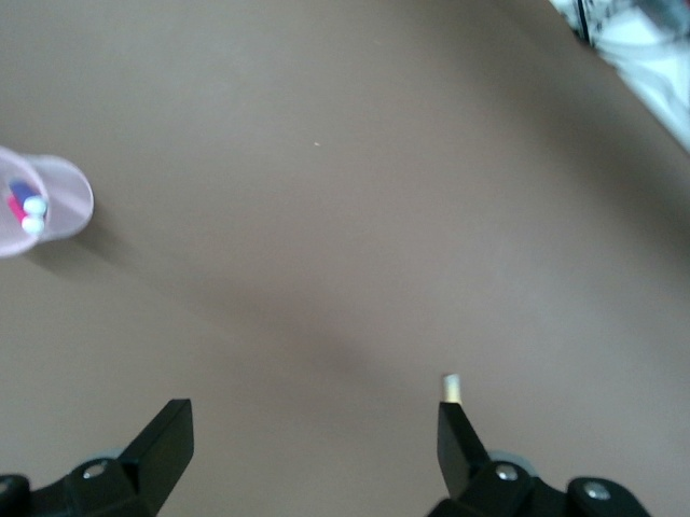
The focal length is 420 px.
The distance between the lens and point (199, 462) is 52 cm.
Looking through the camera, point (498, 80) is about 49 cm away.
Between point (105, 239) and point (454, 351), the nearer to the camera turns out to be point (105, 239).
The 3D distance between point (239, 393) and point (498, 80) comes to 49 cm.
